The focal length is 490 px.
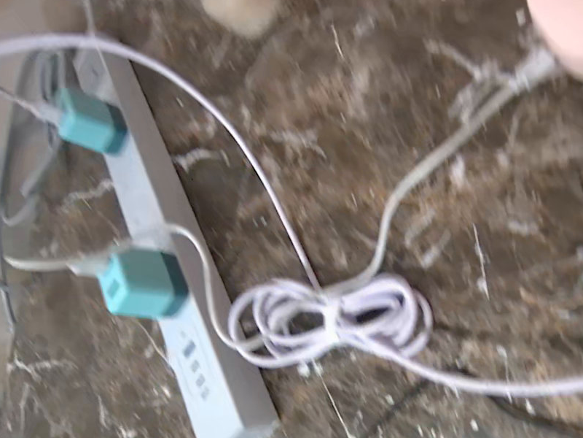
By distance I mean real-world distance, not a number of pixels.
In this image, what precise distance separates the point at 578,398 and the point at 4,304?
72.9cm

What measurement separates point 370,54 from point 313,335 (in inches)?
6.52

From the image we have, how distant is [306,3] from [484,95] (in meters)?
0.169

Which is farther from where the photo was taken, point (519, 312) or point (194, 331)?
point (194, 331)

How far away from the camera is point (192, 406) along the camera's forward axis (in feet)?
1.076

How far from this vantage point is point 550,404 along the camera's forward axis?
193 millimetres

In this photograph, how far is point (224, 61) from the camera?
432 mm

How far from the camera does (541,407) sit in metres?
0.196

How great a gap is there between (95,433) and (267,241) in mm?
274

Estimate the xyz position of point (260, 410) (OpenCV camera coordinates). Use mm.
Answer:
(-18, 114, 308)

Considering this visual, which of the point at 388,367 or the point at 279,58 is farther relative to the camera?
the point at 279,58

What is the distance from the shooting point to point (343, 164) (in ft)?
1.029

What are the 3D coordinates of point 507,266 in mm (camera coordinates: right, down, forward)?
(105, 21, 221)

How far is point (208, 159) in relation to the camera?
42.6cm

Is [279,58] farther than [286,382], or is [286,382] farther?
[279,58]

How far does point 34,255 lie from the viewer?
26.07 inches

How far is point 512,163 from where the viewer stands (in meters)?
0.230

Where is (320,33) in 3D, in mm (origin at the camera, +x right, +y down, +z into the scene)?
(23, -116, 352)

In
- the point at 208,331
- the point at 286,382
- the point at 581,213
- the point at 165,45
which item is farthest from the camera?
the point at 165,45

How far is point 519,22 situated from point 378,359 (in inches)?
7.11

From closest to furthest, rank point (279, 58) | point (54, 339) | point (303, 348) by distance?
point (303, 348) → point (279, 58) → point (54, 339)

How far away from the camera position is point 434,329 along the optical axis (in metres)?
0.243

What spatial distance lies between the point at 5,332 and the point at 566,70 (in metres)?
0.759
